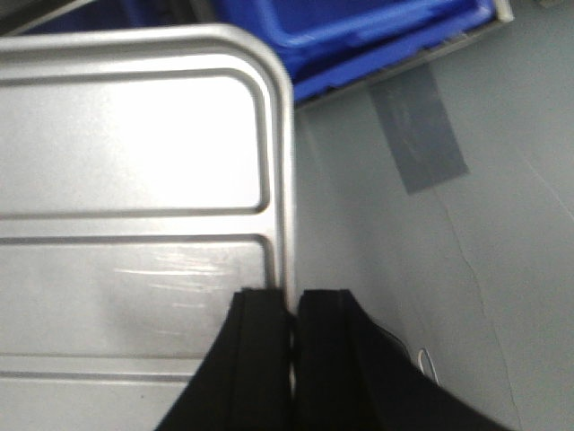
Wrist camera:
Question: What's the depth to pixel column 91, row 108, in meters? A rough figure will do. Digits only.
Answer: 0.12

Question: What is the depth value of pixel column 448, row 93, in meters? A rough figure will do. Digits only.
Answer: 1.00

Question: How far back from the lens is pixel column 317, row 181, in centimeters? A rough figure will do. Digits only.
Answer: 99

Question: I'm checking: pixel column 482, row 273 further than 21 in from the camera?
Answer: Yes

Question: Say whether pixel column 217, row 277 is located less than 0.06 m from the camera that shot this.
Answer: No

